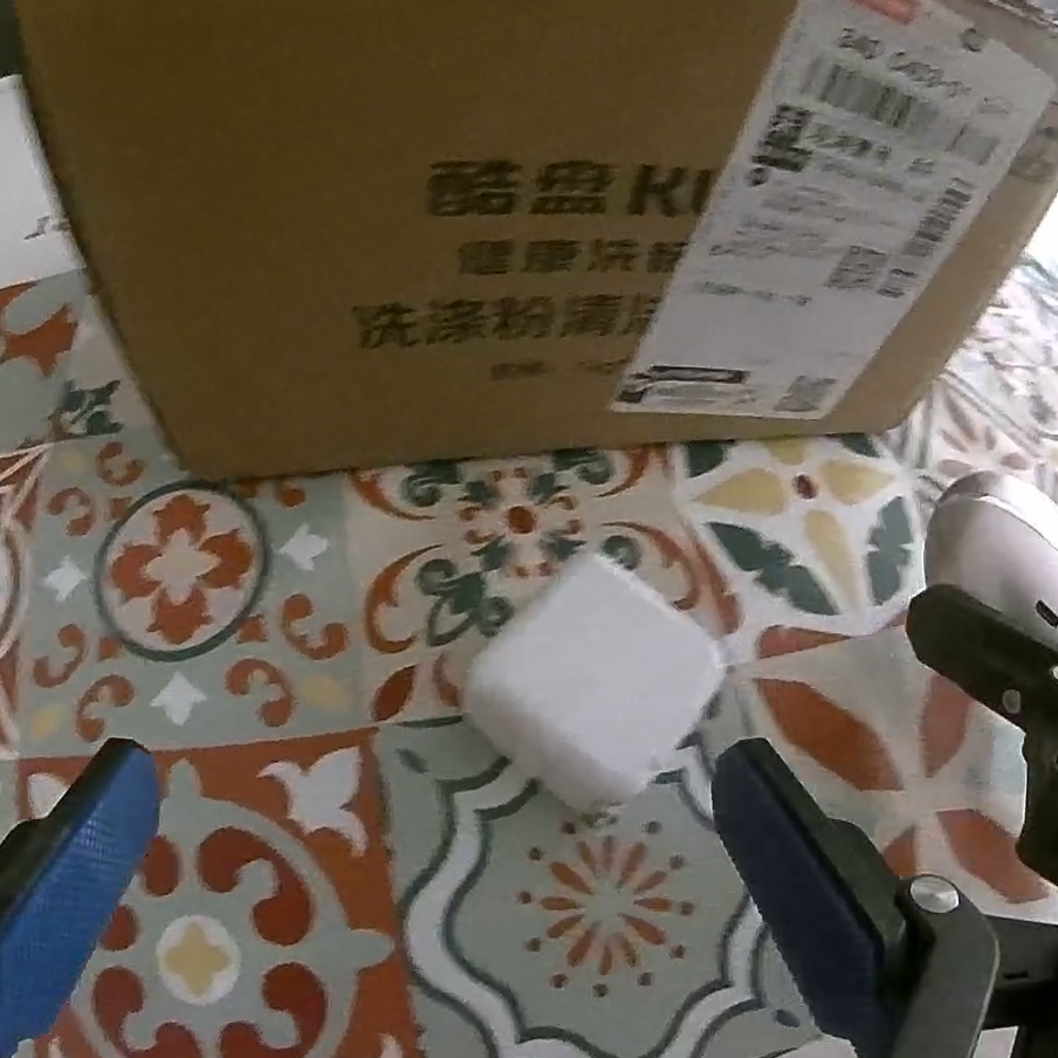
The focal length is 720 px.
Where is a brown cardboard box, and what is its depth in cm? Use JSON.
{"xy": [349, 82], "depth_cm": 9.7}
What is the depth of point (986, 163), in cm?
11.0
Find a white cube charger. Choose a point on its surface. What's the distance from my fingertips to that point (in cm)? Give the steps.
Where the fingertips would meet: at (434, 736), depth ≈ 13.1 cm
White cube charger: at (596, 679), depth ≈ 14.0 cm
Ahead = object depth - fingertip depth = 14.0 - 13.1 = 0.9 cm
Right of the fingertips ≈ 3.2 cm
Down from the fingertips ≈ -0.9 cm
Total distance = √(ahead² + right² + down²) = √(0.9² + 3.2² + (-0.9)²) = 3.4 cm
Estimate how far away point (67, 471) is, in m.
0.198
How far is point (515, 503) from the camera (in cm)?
19.4
